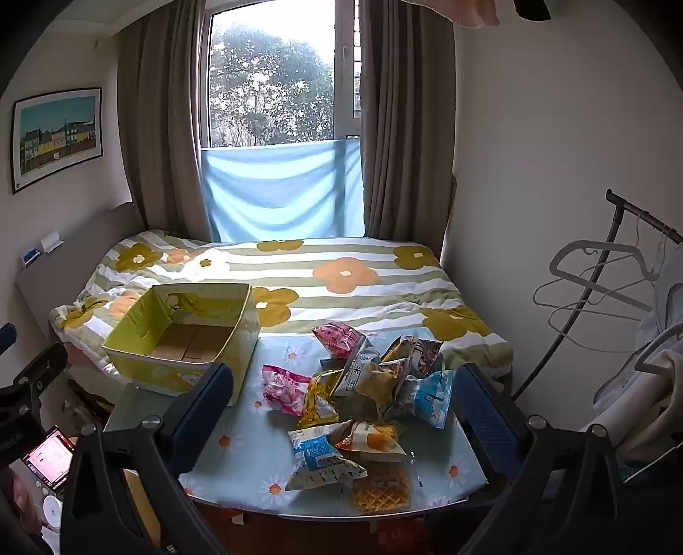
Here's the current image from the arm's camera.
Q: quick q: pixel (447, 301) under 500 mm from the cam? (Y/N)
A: N
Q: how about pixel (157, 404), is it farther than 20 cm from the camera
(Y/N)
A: Y
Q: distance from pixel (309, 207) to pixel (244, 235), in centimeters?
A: about 49.7 cm
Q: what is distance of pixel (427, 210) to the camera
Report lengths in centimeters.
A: about 146.0 cm
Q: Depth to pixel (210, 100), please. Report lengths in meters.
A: about 1.214 m
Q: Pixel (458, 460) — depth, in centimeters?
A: about 32.4 cm
